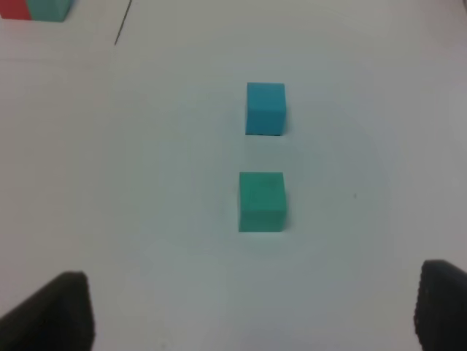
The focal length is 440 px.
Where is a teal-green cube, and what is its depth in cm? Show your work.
Position in the image: (263, 202)
Endpoints: (263, 172), (263, 231)
Apparent size = 231 - 172 = 59 px
Real size ≈ 5.1 cm
Depth = focal length × real size / apparent size = 440 × 5.1 / 59 = 38.0 cm
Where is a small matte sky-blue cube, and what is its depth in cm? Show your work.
Position in the image: (266, 110)
Endpoints: (265, 135), (267, 83)
Apparent size = √((267 - 265)² + (135 - 83)²) = 52 px
Real size ≈ 5.3 cm
Depth = focal length × real size / apparent size = 440 × 5.3 / 52 = 44.8 cm
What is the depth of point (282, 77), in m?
0.528
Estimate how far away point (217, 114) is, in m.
0.484
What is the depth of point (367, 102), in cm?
51.0
